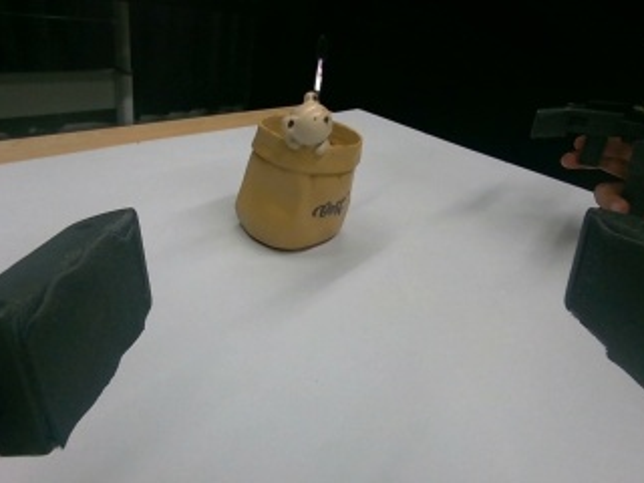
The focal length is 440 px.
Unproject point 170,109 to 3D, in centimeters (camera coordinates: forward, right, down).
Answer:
(237.5, -82.5, -71.6)

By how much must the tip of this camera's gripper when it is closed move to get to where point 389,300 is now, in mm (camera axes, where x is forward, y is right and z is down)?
(173, 33, 37)

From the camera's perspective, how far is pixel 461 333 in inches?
10.60

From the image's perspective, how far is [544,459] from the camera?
7.83 inches

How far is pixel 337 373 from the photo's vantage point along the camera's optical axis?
0.729ft

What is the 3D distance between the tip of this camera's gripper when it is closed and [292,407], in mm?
117

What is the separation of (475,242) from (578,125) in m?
0.14

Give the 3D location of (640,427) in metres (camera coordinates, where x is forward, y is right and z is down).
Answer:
(0.228, 0.169, 0.099)

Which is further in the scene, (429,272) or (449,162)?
(449,162)

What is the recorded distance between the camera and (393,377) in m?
0.23

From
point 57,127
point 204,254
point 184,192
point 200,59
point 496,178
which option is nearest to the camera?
point 204,254

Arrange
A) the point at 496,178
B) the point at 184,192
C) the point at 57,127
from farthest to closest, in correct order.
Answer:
the point at 57,127
the point at 496,178
the point at 184,192

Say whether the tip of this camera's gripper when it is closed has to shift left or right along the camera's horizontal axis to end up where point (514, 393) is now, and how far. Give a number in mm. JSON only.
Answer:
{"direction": "right", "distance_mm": 92}

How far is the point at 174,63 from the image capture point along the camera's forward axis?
226.9 centimetres

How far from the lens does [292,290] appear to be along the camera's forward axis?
0.902 feet

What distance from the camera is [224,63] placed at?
2477mm

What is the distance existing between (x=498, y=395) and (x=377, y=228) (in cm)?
17.5

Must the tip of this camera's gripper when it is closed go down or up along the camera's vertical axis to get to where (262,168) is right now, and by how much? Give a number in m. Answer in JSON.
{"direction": "up", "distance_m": 0.051}

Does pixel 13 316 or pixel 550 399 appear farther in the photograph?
pixel 550 399

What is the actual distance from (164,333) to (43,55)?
1.85 m

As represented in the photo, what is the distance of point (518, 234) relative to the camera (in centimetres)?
41.6

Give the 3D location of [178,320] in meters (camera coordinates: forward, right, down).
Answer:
(0.233, -0.077, 0.042)

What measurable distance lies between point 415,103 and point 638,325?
1023 mm

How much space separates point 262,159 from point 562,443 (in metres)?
0.23

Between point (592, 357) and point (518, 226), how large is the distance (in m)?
0.19

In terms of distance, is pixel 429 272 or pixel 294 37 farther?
pixel 294 37

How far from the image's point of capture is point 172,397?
0.19 meters
